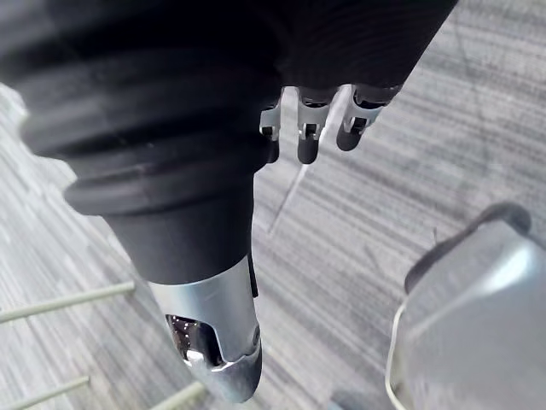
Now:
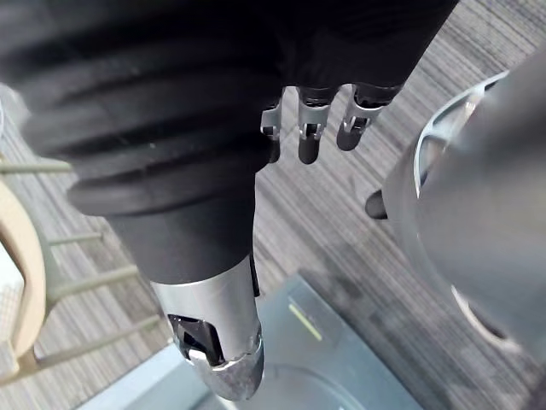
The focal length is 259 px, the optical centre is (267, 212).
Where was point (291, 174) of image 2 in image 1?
[291, 260]
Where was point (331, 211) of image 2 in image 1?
[354, 298]
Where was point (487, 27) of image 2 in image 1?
[472, 45]
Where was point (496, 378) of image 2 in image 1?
out of view
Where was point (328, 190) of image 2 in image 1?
[342, 270]
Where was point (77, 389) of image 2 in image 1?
out of view
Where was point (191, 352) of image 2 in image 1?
on the gripper
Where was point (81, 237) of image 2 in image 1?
[61, 383]
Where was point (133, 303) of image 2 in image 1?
out of view
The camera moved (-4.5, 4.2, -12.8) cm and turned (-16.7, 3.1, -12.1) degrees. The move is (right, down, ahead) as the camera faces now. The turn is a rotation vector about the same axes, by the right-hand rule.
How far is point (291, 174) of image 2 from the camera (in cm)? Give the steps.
Match in image 1: (291, 260)
Lens distortion: small
Corrected for the turn = (291, 260) rotated by (16.7, -3.1, 12.1) degrees = (274, 187)
Shift in x = 274 - 291 = -17 px
Pixels from centre = 274 - 267 = 7 px
Depth = (focal length * move right - pixels from centre * move ahead) / shift = (259 * (-4.5) - 7 * (-12.8)) / (-17) = (-1165.5 - (-89.6)) / (-17) = -1075.9 / (-17) = 63.3 cm
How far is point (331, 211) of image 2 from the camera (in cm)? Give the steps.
Match in image 1: (354, 298)
Lens distortion: small
Corrected for the turn = (354, 298) rotated by (16.7, -3.1, 12.1) degrees = (323, 233)
Shift in y = 233 - 211 = 22 px
Pixels from centre = 233 - 212 = 21 px
Depth = (focal length * move down - pixels from centre * move ahead) / shift = (259 * 4.2 - 21 * (-12.8)) / 22 = (1087.8 - (-268.8)) / 22 = 1356.6 / 22 = 61.7 cm
